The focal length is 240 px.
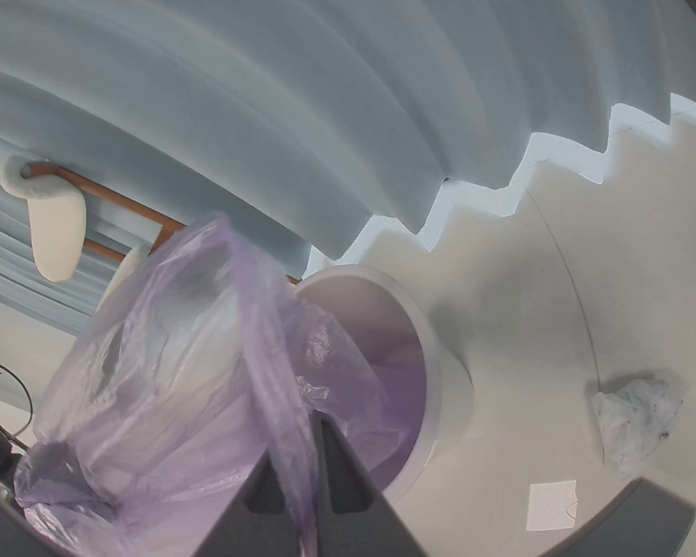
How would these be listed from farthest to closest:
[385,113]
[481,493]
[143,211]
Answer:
[143,211] > [385,113] > [481,493]

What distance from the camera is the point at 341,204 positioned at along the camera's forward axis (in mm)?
501

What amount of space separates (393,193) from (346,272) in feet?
0.711

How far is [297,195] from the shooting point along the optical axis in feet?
1.467

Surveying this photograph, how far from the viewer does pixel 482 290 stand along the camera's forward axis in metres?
0.357

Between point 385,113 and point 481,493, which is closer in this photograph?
point 481,493

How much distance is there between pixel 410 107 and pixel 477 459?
1.653ft

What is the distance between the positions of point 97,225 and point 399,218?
0.783 metres

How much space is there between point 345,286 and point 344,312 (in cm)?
5.9

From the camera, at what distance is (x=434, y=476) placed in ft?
0.881

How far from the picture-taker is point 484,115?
10.14 inches

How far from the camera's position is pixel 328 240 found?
53.2 cm

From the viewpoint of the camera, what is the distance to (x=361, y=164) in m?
0.319

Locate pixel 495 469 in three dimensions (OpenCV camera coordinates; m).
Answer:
(0.202, 0.237, 0.228)

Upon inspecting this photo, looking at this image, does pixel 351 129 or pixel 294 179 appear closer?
pixel 351 129

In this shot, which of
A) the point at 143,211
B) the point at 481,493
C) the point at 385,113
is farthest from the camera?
the point at 143,211

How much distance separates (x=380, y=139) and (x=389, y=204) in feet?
0.347

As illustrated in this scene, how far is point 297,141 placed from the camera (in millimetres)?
380

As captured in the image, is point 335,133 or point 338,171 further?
point 338,171

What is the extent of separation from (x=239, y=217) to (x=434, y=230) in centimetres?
43.0

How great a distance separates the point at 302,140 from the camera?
0.364 m

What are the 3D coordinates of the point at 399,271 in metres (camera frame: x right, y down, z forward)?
(0.103, -0.014, 0.477)

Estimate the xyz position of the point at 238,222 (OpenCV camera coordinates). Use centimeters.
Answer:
(-25.5, -13.7, 52.2)
